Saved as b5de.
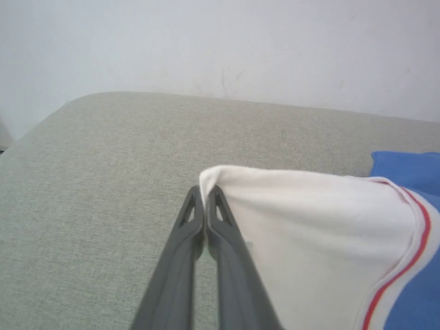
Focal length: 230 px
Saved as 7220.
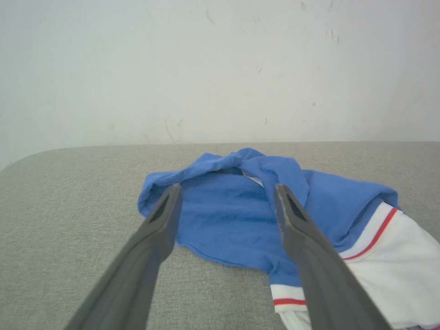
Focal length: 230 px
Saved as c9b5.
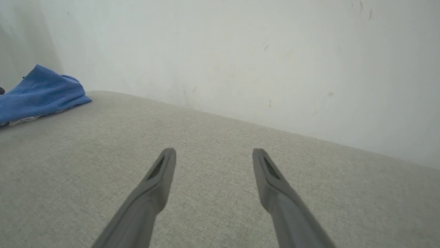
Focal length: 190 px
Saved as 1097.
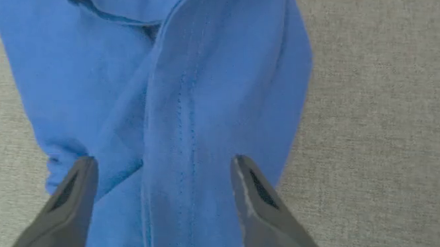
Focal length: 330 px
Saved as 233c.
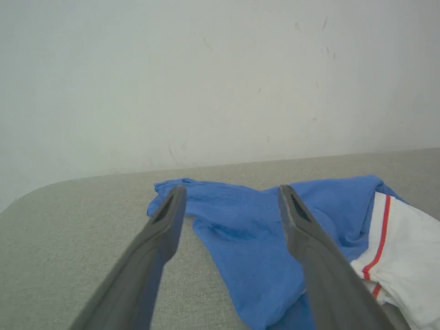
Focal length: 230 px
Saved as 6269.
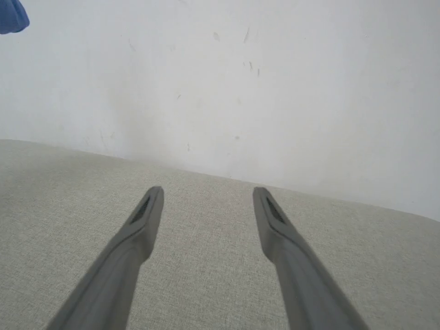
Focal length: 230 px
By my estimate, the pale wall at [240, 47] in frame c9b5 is four hundred sixty-eight millimetres from the camera.
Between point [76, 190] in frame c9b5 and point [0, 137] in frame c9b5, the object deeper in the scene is point [0, 137] in frame c9b5.
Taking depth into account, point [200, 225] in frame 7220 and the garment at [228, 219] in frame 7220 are thirty millimetres apart.
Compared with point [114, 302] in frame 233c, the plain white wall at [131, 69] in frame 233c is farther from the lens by four hundred fifty-eight millimetres.
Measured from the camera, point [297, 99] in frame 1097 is one hundred sixty-seven millimetres away.
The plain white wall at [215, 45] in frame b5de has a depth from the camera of four hundred eighty-nine millimetres.
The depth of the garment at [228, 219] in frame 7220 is two hundred forty-seven millimetres.
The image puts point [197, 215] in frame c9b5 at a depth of one hundred sixty-six millimetres.
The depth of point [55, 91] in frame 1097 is one hundred fifty-six millimetres.
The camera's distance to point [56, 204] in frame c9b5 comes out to one hundred seventy-one millimetres.
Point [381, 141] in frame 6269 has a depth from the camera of four hundred ninety-three millimetres.
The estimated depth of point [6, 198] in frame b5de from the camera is two hundred twenty-one millimetres.
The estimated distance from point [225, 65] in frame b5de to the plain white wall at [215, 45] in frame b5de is forty-eight millimetres.
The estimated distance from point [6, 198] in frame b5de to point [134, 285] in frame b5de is one hundred seventy-five millimetres.
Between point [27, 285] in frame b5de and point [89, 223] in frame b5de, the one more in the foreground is point [27, 285] in frame b5de.
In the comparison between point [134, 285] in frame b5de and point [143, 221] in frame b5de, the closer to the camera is point [134, 285] in frame b5de.
